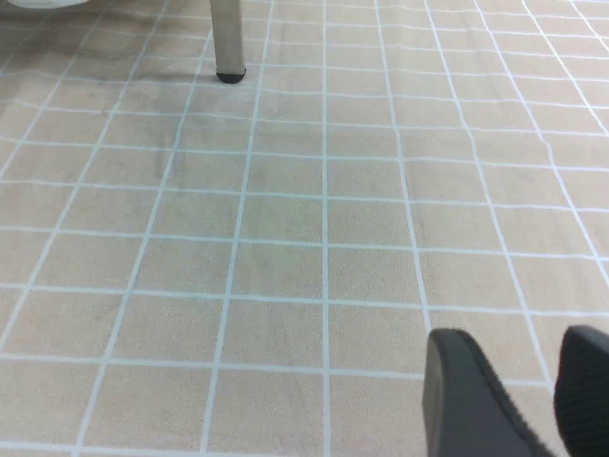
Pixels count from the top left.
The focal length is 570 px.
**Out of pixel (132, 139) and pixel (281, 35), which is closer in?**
pixel (132, 139)

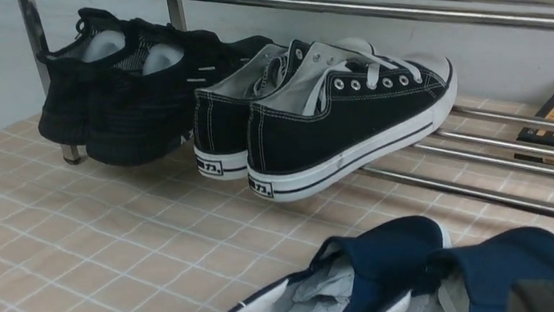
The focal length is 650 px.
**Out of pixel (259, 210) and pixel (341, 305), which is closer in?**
pixel (341, 305)

